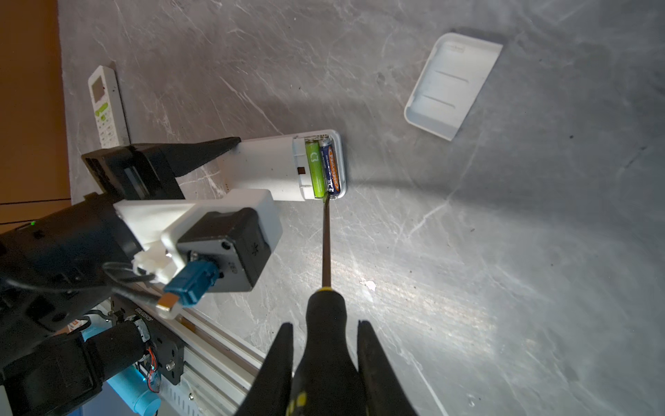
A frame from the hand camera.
For this photo, is the ribbed cover @ [451, 84] or the screwdriver @ [326, 316] closer to the camera?
A. the ribbed cover B. the screwdriver
B

Calculate the distance from the ribbed cover @ [451, 84] to the screwdriver @ [326, 316].
A. 6.2 inches B. 3.3 inches C. 11.7 inches
A

what is distance of the spot at [538, 224] to the camera
A. 3.2 inches B. 5.7 inches
B

What's the range from the camera to the spot at [295, 401]?
A. 1.6 inches B. 3.4 inches C. 1.1 inches D. 2.3 inches
D

is the spot at [276, 154] more distant from the lens than the spot at [180, 336]
A. Yes B. No
B

Where along the depth axis is the spot at [92, 182], counting from the camera?
A. 16.9 inches B. 27.5 inches
A

Is the spot at [71, 256] less than 10 inches from the camera?
A. No B. Yes
B

what depth is the spot at [574, 343] at
A. 2.6 inches B. 5.6 inches
B

